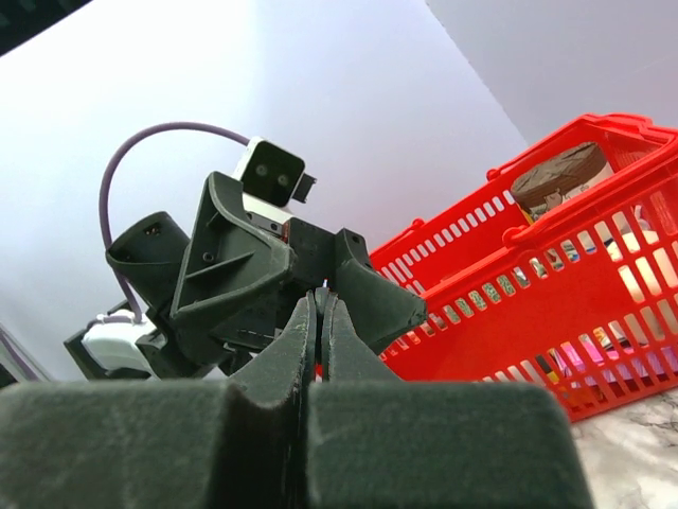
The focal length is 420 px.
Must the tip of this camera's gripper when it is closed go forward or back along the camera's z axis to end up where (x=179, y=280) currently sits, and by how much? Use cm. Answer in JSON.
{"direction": "forward", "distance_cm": 7.6}

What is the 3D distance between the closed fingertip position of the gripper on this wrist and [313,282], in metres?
0.133

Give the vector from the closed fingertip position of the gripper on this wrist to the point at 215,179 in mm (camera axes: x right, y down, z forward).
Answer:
(-70, -66, 102)

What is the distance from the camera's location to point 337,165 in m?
0.837

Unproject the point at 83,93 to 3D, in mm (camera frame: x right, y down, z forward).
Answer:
(-468, -294, 743)

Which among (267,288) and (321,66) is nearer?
(267,288)

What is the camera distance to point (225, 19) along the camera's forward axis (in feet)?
2.591

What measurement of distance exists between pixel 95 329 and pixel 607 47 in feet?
2.710

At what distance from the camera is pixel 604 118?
50.2 cm

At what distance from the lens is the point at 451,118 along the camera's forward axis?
2.901 ft

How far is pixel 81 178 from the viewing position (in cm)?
74.4

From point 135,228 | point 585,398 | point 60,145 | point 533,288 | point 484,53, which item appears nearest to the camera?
point 135,228

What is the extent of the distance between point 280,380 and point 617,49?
771 millimetres

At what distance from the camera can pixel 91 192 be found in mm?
747

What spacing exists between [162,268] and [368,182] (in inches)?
23.55

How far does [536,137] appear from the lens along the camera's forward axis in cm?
88.2

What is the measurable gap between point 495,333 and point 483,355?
0.102ft

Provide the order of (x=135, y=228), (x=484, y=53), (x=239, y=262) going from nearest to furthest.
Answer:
1. (x=239, y=262)
2. (x=135, y=228)
3. (x=484, y=53)

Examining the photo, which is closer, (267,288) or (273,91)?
(267,288)

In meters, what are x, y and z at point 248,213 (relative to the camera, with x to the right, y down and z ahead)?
(-0.061, -0.028, 0.271)

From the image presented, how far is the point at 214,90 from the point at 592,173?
25.81 inches

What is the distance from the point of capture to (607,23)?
610 mm

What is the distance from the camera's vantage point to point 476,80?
895mm

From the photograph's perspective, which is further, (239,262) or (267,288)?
(239,262)

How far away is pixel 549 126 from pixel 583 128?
0.288 m

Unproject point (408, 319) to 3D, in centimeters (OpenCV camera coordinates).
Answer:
(3.5, 3.4, 22.2)

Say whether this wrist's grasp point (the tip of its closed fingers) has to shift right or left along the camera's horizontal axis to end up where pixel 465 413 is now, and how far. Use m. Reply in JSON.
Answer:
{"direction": "right", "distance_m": 0.016}
